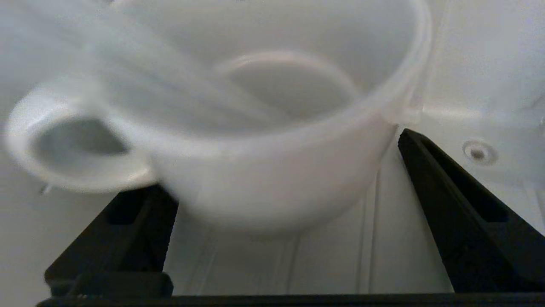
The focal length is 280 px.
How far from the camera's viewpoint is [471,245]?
75mm

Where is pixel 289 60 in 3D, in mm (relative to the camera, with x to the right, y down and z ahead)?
(9, -50, 145)

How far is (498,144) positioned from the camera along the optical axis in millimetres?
124

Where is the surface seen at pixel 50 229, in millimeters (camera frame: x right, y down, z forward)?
(-107, 36, 131)

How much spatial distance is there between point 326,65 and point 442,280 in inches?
4.19

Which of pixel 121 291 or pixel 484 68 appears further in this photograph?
pixel 484 68

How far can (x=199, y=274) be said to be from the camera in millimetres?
108

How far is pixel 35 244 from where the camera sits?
4.94 inches

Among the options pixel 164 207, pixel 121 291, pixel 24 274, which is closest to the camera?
pixel 121 291

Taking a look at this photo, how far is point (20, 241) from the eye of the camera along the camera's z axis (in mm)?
120

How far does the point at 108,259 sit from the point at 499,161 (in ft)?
0.50

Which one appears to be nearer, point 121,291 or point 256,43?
point 121,291

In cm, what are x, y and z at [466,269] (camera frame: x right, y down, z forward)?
(5.5, 3.2, 7.7)

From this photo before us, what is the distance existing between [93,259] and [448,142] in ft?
0.48

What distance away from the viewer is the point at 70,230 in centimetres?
13.9

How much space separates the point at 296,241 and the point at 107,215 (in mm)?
68

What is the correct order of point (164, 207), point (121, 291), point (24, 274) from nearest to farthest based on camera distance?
point (121, 291) < point (164, 207) < point (24, 274)

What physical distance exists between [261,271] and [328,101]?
0.08m

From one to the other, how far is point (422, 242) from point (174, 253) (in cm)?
10.0

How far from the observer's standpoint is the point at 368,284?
10.1cm

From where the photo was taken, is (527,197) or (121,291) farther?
(527,197)

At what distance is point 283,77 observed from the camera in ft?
0.47

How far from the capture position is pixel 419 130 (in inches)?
5.31
